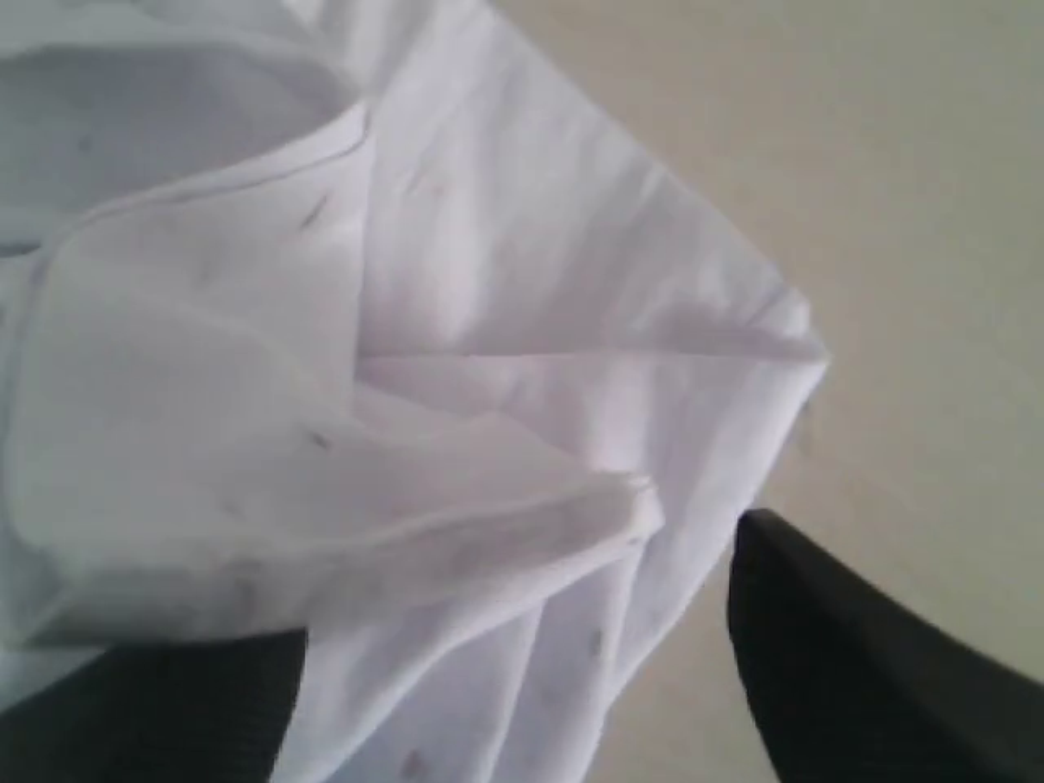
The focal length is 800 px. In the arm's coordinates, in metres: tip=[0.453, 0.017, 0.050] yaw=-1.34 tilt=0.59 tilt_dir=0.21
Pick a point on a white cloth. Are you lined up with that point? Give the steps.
White cloth: pixel (389, 366)
Going straight down, the gripper lands at: (521, 575)
Gap right in the image: about -0.029 m
Gap up in the image: about 0.043 m
Image right, in the arm's axes = (cos(yaw), sin(yaw)) = (cos(-1.34), sin(-1.34)) = (0.229, -0.973)
Image up, in the arm's axes = (-sin(yaw), cos(yaw)) = (0.973, 0.229)
Move = gap right * image right + gap up * image up = -0.029 * (0.229, -0.973) + 0.043 * (0.973, 0.229) = (0.035, 0.038) m
New position = tip + move = (0.453, 0.017) + (0.035, 0.038) = (0.488, 0.055) m
Length of the move = sqrt(0.035^2 + 0.038^2) = 0.052 m
Lined up (within 0.02 m)? 0.052 >= 0.02, so no
